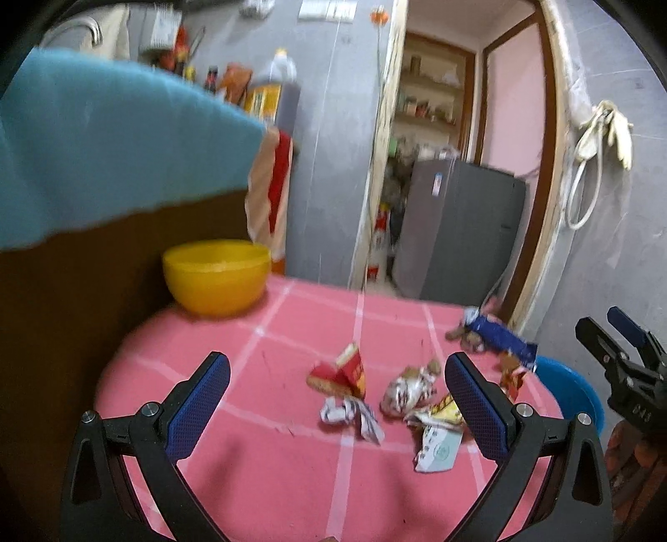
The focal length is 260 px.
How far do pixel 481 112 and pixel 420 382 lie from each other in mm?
2079

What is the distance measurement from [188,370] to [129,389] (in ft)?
0.191

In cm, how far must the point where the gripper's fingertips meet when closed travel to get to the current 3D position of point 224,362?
5.7

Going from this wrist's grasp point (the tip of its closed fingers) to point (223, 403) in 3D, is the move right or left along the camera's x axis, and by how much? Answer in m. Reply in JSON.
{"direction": "left", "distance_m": 0.086}

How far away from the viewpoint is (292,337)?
268 millimetres

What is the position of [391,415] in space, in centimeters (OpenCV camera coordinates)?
(4.7, 11.3, 19.0)

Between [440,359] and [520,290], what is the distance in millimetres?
850

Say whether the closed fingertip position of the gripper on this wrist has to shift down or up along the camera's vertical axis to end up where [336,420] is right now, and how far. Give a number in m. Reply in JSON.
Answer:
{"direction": "down", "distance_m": 0.062}

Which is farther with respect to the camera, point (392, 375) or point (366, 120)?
point (366, 120)

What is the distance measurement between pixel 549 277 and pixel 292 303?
3.270 feet

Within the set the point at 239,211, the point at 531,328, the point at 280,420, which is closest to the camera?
the point at 280,420

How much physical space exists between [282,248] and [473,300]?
1.084 m

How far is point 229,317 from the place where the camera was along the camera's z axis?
0.880 feet

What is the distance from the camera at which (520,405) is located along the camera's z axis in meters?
0.062

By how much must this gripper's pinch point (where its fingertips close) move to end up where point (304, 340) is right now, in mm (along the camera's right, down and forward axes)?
(-33, 29, 140)

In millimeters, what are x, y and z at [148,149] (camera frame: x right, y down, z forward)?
(-138, -98, 133)

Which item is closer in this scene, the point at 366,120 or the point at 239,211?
the point at 239,211

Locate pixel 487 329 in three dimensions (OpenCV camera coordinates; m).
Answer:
(0.205, 0.064, 0.296)

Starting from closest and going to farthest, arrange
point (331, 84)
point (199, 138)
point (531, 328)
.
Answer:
point (199, 138) < point (331, 84) < point (531, 328)

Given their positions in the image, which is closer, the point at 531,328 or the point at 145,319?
the point at 145,319

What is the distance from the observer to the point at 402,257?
149.5cm

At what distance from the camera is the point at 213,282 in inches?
9.03

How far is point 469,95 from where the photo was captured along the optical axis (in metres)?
1.418

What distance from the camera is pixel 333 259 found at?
772 millimetres

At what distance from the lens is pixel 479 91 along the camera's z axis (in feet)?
4.401

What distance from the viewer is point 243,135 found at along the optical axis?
282 mm

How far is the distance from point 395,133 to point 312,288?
183.6 centimetres
